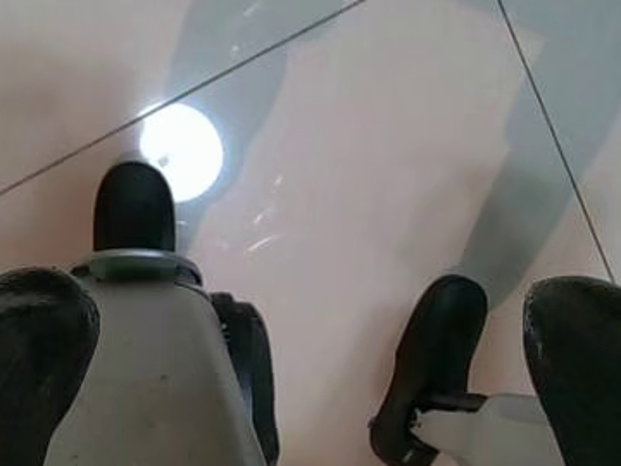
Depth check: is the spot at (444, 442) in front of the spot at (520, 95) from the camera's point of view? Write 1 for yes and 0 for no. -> 1
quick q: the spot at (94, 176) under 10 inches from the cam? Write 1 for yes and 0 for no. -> 0
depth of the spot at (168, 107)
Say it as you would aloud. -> twenty-four inches
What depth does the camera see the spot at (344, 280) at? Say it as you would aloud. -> twenty-six inches
